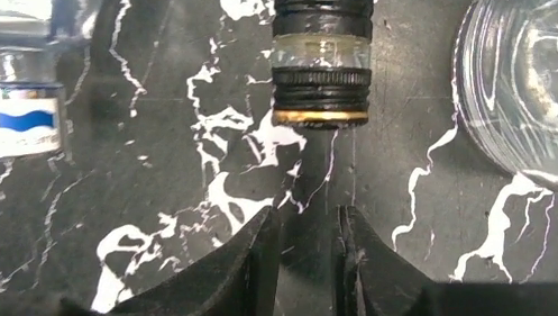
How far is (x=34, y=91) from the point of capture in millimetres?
152

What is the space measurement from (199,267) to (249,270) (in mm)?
10

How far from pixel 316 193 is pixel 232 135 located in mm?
40

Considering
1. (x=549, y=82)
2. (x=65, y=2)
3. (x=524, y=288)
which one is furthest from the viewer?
(x=549, y=82)

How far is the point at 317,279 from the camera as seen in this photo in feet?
0.651

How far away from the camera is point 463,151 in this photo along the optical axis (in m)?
0.186

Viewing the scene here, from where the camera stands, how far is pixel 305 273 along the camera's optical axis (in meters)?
0.199

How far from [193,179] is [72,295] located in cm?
7.2

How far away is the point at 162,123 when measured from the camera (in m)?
0.198

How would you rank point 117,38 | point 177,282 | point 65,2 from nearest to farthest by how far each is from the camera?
1. point 177,282
2. point 65,2
3. point 117,38

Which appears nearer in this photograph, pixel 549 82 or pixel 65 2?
pixel 65 2

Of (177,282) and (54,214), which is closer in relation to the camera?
(177,282)

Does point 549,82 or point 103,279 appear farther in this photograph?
point 103,279

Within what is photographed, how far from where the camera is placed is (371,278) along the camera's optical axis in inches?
3.38

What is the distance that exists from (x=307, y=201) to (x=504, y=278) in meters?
0.087

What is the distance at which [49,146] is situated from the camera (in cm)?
15.7

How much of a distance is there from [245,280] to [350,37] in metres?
0.073

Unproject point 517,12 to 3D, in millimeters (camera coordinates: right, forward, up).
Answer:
(88, 171, 54)

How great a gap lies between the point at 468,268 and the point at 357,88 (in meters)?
0.102

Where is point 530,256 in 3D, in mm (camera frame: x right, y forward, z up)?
(102, 187, -40)

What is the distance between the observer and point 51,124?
15.6 cm

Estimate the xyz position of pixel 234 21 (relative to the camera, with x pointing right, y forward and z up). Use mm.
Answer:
(-17, 190, 52)

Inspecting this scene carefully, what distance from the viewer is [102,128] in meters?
0.201
